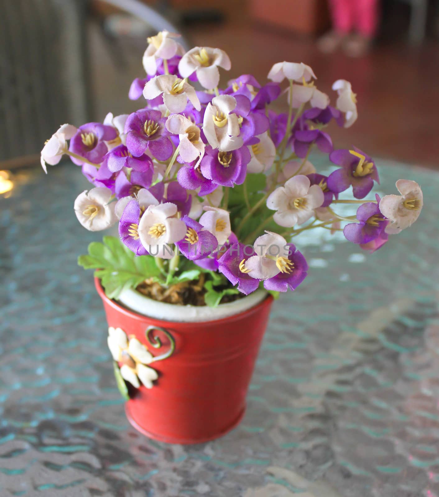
Q: Range to the red metal bucket pot seen at (192, 371)?
a. 21 inches
b. 44 inches
A: a
Q: The red metal bucket pot seen at (192, 371) — how wide is it in reality?
a. 5 inches
b. 2 inches
A: a
Q: How long is the decorative white flower on bucket seen at (131, 358)?
a. 2 inches
b. 3 inches
A: a
